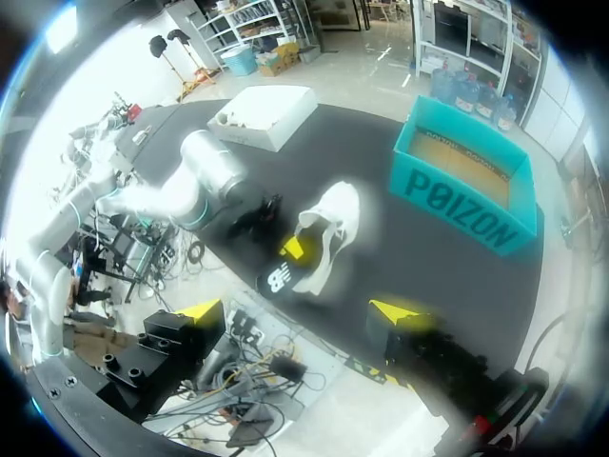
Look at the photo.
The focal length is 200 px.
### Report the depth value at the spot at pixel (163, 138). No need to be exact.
1.09 m

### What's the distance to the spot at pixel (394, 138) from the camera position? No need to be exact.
0.55 m

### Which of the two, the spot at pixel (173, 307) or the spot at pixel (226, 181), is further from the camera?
the spot at pixel (173, 307)

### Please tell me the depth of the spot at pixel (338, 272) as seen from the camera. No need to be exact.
0.46 m

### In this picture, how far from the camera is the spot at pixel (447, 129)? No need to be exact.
0.43 m

